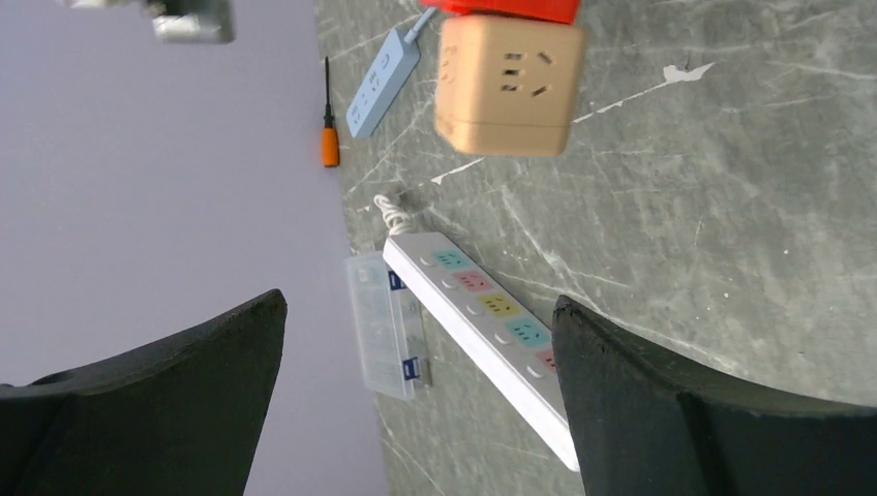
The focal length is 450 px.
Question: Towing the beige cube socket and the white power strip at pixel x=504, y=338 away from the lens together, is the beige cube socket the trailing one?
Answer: Yes

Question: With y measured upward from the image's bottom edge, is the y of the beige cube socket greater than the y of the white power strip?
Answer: Yes

